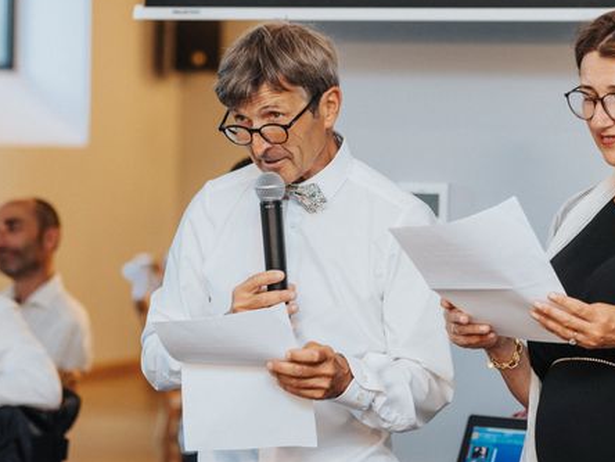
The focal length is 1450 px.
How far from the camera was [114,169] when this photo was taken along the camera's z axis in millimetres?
13074

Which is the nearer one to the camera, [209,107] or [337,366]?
[337,366]

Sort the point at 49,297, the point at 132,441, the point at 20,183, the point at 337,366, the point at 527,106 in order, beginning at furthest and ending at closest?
the point at 20,183
the point at 132,441
the point at 49,297
the point at 527,106
the point at 337,366

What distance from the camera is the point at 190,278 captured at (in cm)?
282

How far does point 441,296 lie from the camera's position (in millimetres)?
2544

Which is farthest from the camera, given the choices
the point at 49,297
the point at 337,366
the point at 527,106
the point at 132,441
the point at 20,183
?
the point at 20,183

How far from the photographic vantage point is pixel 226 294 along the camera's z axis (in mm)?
2764

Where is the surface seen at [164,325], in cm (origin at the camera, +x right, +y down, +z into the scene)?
(-24, 16, 247)

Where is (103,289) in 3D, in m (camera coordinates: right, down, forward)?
(-1.83, 0.52, 13.06)

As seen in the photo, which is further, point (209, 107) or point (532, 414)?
point (209, 107)

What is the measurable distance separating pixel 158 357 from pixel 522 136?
144cm

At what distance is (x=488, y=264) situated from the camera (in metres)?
2.36

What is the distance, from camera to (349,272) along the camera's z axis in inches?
106

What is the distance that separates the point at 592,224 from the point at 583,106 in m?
0.25

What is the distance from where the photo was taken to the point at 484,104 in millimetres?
3836

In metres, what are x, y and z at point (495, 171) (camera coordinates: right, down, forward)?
(0.50, -0.16, 3.83)

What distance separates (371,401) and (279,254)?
12.0 inches

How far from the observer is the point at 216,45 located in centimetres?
1348

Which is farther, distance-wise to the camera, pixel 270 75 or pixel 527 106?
pixel 527 106

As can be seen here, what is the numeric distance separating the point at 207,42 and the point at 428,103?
9.70 m

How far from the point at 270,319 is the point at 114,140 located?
10.8 m

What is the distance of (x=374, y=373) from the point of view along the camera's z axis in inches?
102

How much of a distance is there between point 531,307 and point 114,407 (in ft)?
29.8
